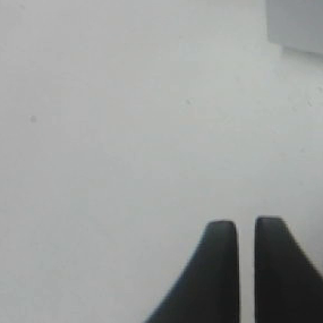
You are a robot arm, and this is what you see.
Q: Camera distance of the point at x=268, y=18 (inches)? Just the number.
A: 8.3
Q: How distant is the point at x=146, y=173 from the point at x=104, y=29 (inches)? Just the number.
A: 2.8
Q: Under 21 inches from the camera, the point at x=124, y=229?
A: Yes
